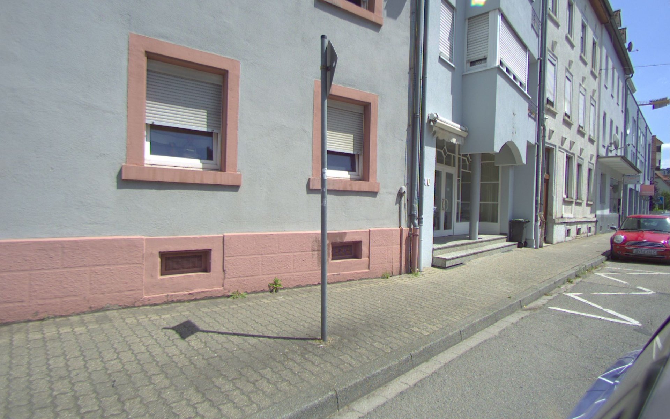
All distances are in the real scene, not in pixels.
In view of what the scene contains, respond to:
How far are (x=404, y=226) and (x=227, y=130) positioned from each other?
3.72 m

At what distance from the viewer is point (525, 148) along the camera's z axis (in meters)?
9.97

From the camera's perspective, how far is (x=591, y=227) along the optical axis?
1769 centimetres

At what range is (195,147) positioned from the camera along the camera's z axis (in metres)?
5.05

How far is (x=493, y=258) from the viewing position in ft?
28.8

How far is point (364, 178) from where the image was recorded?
6407mm

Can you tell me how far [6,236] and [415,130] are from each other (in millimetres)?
6219

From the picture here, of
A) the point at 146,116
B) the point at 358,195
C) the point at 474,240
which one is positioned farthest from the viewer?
the point at 474,240

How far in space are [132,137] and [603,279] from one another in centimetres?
922

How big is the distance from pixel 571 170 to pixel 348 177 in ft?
45.9

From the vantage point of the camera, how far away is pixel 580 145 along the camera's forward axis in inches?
625

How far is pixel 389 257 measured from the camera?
6.47 m

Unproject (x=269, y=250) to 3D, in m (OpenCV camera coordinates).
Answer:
(-0.91, 0.65, 5.18)

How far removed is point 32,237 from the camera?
3.71 m

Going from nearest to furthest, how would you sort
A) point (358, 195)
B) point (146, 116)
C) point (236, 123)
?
1. point (146, 116)
2. point (236, 123)
3. point (358, 195)

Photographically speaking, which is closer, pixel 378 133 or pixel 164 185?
pixel 164 185

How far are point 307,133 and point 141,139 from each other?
2.39 meters

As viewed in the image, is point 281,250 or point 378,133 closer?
point 281,250

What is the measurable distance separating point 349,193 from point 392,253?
4.68 feet

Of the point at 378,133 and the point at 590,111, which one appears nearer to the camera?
the point at 378,133

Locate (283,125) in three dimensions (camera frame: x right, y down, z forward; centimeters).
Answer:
(-73, -119, 538)

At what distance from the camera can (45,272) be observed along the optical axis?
375 centimetres

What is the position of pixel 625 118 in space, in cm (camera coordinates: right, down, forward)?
(2087, -590, 2453)
